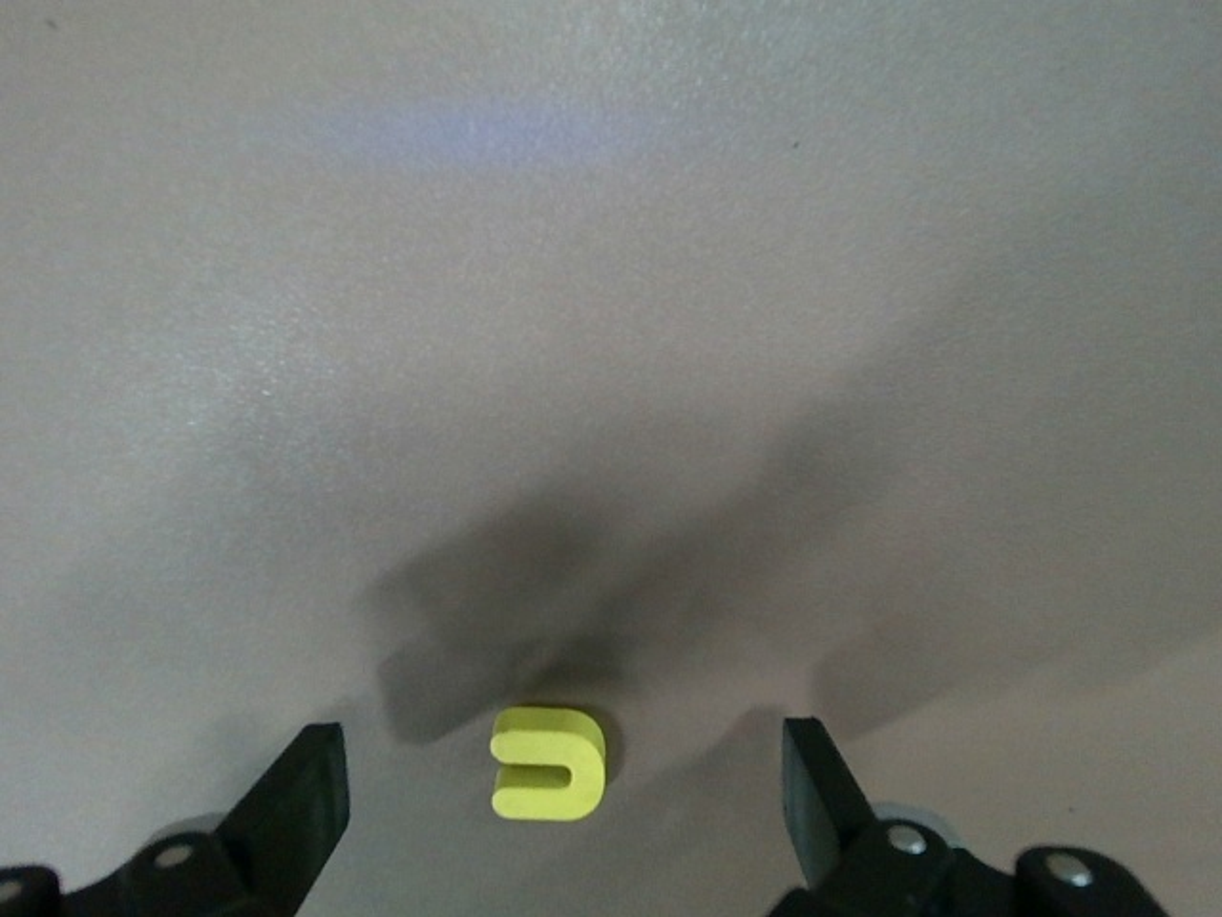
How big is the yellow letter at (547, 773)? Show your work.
True span ~ 2.4 cm
Opposite edges: (547, 707), (547, 820)
Span in the image = 820 - 707 = 113 px
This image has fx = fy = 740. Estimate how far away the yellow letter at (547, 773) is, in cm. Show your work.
Distance = focal length * true span / span in the image = 740 * 2.4 / 113 = 15.7 cm
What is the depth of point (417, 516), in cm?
14.7
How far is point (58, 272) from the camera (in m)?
0.134
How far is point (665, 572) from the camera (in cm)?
14.9
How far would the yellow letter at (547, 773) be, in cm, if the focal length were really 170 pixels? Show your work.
Distance = focal length * true span / span in the image = 170 * 2.4 / 113 = 3.6 cm
